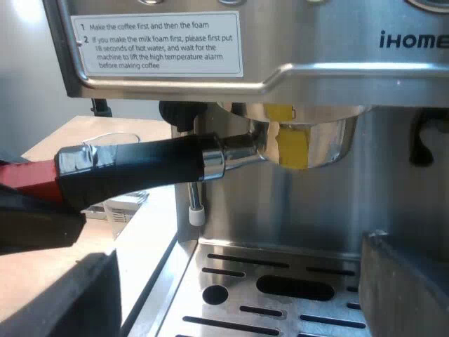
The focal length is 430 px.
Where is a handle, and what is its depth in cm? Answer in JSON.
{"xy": [94, 173], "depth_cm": 21.4}
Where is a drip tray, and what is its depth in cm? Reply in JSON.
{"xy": [237, 291], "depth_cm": 31.5}
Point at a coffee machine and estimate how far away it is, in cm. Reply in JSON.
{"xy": [325, 95], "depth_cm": 16.9}
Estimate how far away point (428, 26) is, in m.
0.148
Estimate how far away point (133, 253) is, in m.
0.367
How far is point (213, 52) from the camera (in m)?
0.170
